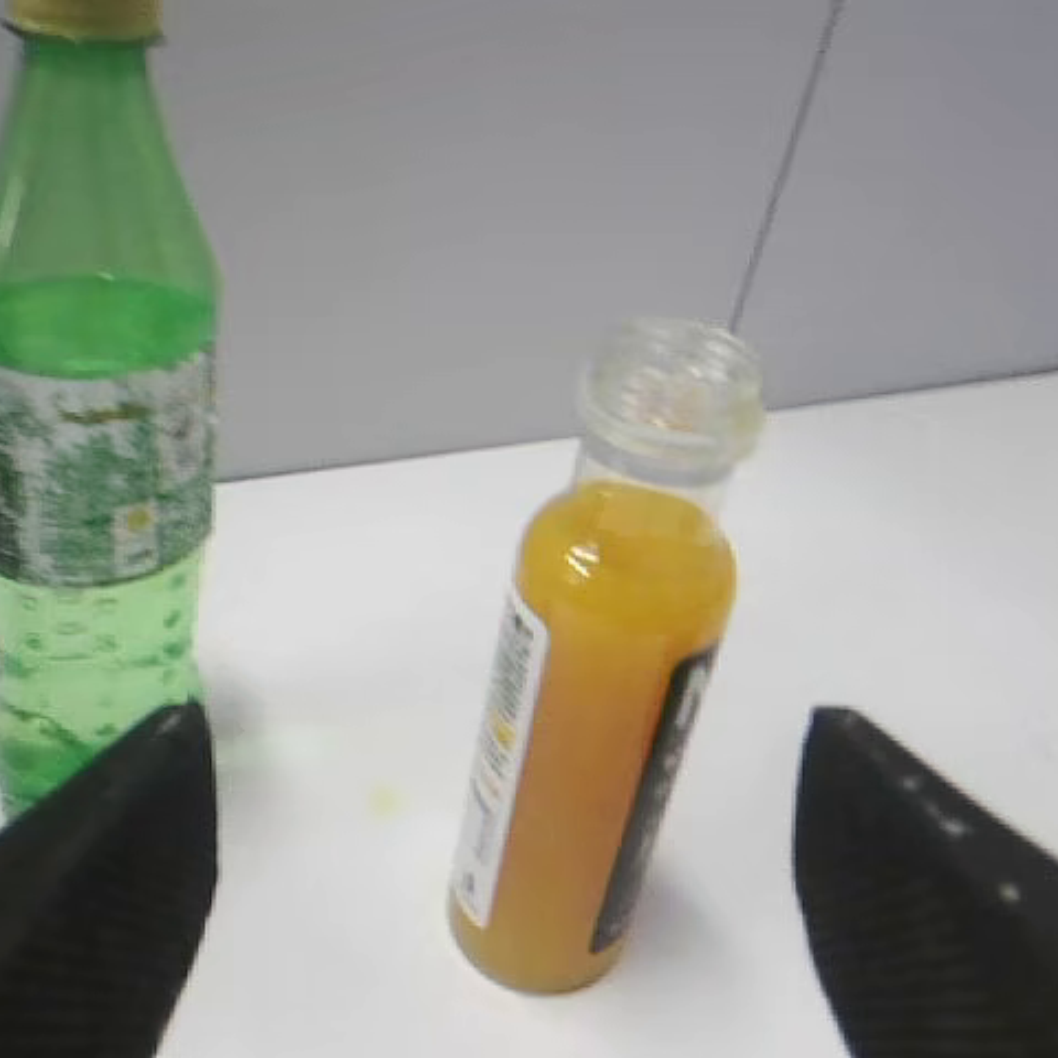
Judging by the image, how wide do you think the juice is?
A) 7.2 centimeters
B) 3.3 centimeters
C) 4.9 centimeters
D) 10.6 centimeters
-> C
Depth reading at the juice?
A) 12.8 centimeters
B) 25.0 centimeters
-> B
